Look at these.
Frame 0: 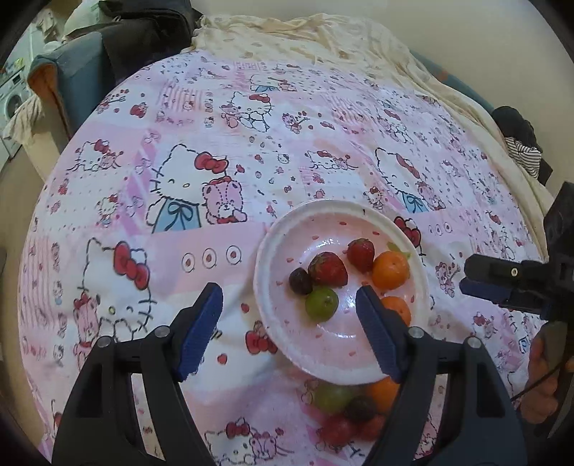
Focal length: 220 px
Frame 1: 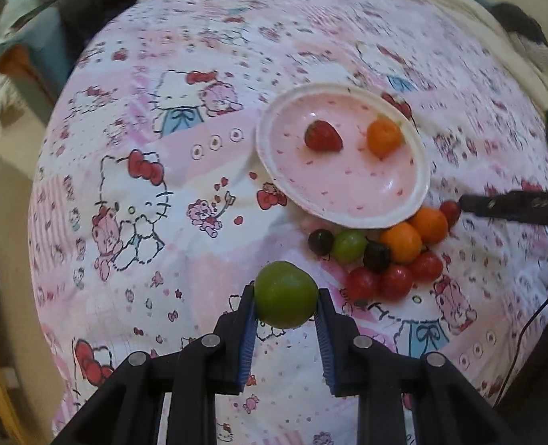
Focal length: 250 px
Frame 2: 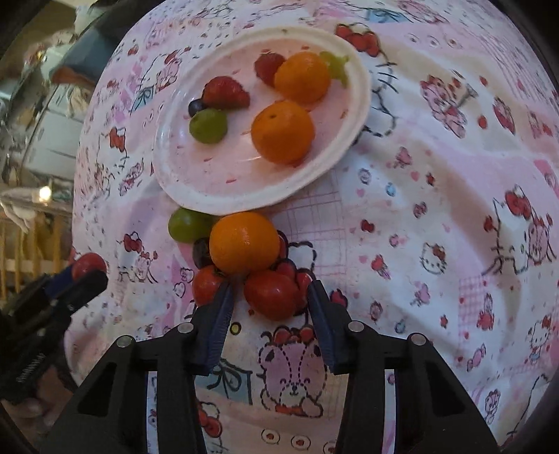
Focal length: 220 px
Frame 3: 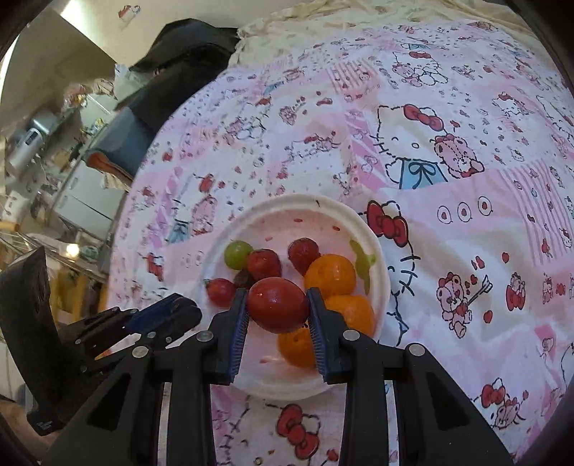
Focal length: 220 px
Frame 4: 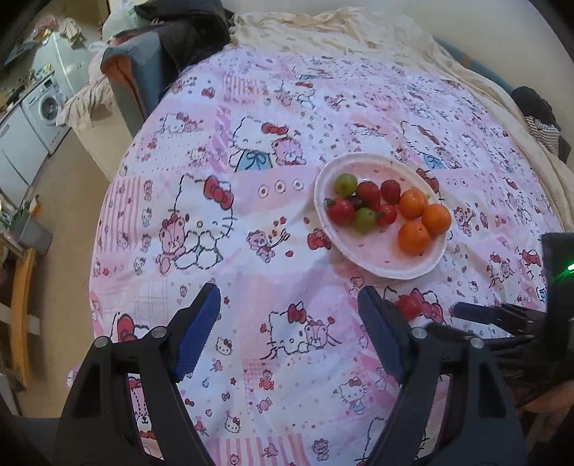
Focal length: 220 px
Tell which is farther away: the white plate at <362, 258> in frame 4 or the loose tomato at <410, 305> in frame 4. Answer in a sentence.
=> The white plate is more distant.
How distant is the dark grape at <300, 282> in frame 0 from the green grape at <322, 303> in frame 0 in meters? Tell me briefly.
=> About 0.029 m apart.
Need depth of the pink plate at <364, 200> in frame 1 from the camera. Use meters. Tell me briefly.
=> Close to 0.245 m.
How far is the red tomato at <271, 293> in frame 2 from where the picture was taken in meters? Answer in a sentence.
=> The red tomato at <271, 293> in frame 2 sits about 0.114 m away.
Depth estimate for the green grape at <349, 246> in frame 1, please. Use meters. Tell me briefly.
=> Roughly 0.203 m from the viewpoint.
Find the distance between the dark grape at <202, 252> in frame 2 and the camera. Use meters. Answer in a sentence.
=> I'd say 0.149 m.
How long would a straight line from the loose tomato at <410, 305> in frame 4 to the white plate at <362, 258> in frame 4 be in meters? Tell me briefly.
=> About 0.081 m apart.
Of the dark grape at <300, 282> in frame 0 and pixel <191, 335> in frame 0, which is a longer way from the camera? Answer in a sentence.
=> The dark grape at <300, 282> in frame 0 is more distant.
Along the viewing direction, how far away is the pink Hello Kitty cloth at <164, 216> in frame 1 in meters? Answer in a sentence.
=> Its depth is about 0.223 m.
